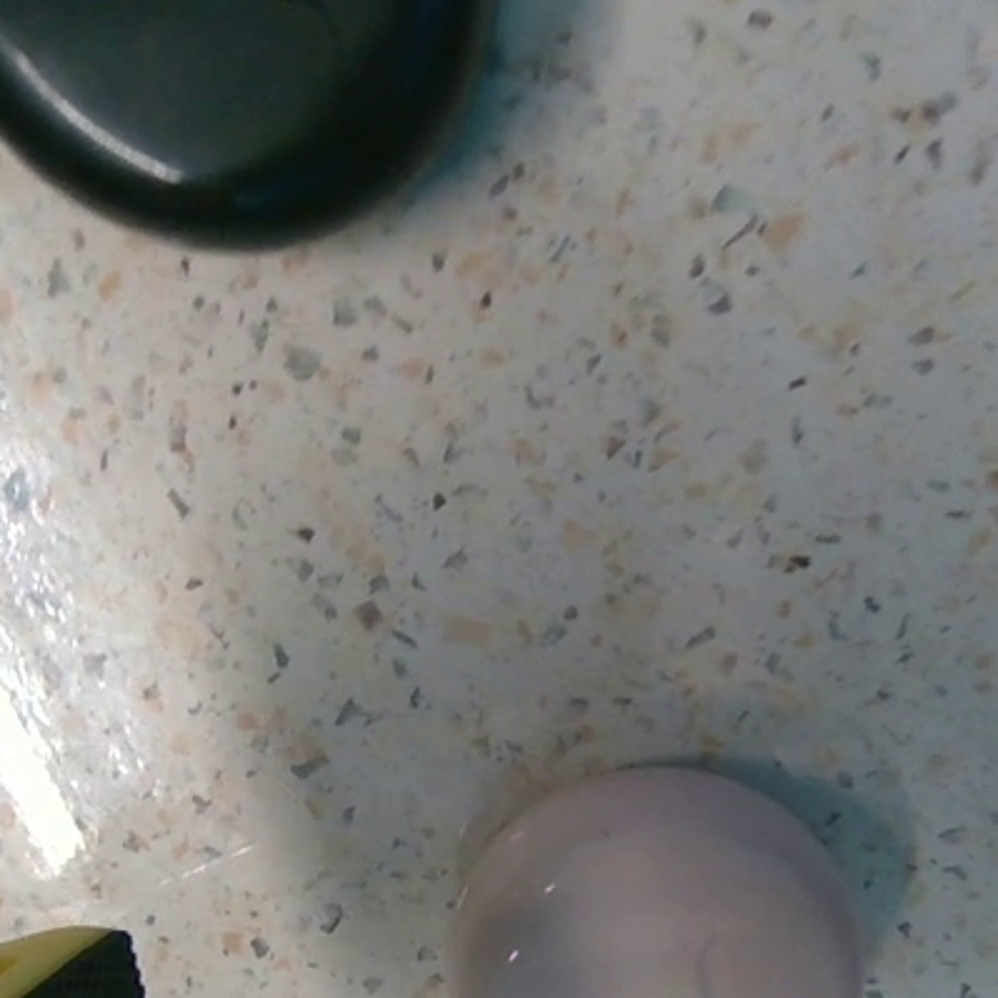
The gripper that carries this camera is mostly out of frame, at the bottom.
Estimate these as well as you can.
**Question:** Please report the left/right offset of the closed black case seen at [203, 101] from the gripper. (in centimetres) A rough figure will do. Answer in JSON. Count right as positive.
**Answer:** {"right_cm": -3}

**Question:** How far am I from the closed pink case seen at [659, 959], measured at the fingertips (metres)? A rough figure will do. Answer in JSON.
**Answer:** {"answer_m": 0.02}

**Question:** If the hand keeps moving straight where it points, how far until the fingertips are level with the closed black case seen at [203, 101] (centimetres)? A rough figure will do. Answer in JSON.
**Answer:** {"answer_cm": 2}

